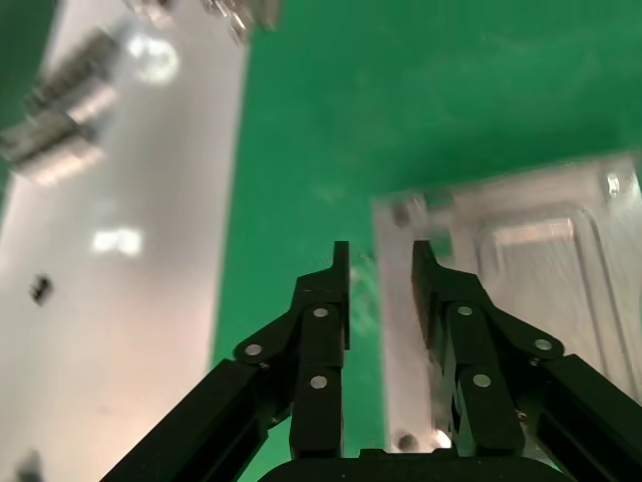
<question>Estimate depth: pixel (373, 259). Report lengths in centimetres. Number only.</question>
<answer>22.1</answer>
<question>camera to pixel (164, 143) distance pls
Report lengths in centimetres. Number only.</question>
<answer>50.7</answer>
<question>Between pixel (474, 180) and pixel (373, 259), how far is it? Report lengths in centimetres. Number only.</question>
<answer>6.3</answer>
